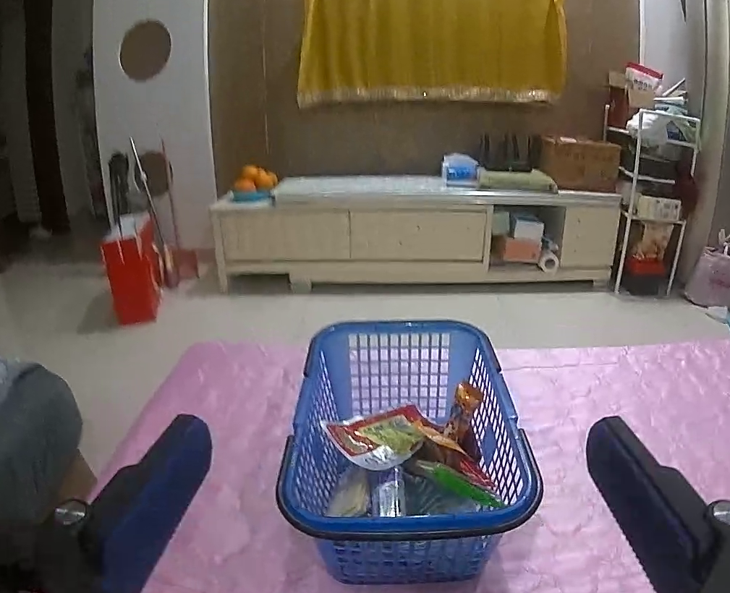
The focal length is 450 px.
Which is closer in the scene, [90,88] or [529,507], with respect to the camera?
[529,507]

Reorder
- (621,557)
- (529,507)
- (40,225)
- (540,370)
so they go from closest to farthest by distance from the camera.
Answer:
(529,507) → (621,557) → (540,370) → (40,225)

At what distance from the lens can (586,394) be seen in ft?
1.773

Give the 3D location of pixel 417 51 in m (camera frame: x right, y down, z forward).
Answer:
(0.209, -1.046, 1.680)

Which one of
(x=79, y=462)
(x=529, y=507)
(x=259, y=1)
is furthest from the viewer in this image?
(x=259, y=1)

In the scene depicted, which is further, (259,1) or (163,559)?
(259,1)

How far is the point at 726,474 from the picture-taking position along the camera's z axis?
1.188 feet

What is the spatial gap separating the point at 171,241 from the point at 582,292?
200.7 cm

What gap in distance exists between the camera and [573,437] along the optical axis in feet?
1.535

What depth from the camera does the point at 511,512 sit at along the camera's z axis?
24.8 centimetres

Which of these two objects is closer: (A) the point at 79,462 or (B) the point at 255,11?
(A) the point at 79,462

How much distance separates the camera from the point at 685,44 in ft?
4.691

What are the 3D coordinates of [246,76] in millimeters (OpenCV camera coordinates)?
(-571, -1022, 1842)

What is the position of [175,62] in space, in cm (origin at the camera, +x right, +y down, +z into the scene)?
(-93.4, -111.1, 178.0)

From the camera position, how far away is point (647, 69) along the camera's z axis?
5.038ft

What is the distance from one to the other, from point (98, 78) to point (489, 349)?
7.760 ft

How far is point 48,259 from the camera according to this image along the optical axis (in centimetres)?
241.0

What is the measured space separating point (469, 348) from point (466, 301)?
51.50 inches

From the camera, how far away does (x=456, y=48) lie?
1659 millimetres

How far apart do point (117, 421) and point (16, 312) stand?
4.078 ft

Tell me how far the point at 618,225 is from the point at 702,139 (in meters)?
0.606

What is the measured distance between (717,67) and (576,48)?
0.689 meters

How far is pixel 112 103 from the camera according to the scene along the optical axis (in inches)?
72.84
